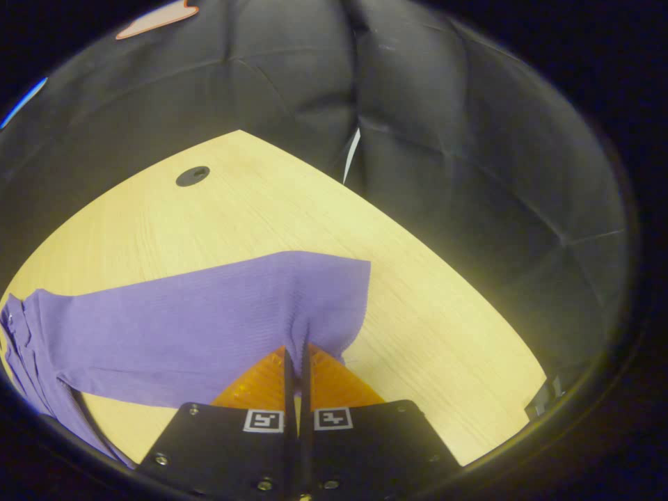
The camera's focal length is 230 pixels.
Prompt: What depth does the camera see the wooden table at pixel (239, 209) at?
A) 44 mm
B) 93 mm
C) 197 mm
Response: C) 197 mm

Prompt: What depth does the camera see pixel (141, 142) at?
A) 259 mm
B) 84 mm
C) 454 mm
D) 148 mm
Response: A) 259 mm

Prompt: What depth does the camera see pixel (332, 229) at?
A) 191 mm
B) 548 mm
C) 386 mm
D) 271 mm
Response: A) 191 mm

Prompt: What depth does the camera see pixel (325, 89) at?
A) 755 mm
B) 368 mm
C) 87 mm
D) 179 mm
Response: B) 368 mm

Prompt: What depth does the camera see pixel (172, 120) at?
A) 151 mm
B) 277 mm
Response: B) 277 mm

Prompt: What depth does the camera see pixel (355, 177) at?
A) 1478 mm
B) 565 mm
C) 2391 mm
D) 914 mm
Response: B) 565 mm

